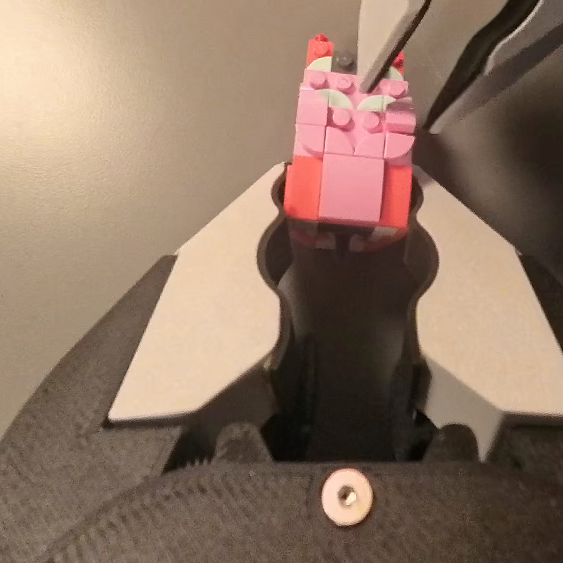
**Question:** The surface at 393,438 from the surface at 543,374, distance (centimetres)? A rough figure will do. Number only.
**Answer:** 8

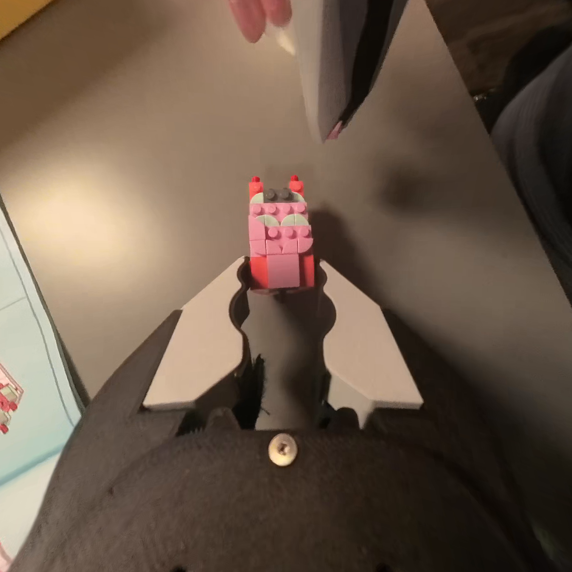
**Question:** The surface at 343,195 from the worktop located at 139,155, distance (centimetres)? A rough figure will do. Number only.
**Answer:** 15

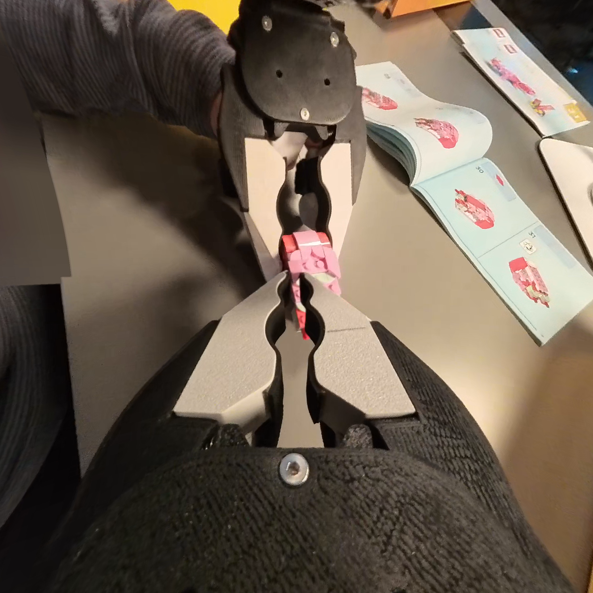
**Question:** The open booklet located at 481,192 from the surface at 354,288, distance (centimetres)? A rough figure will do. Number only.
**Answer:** 21

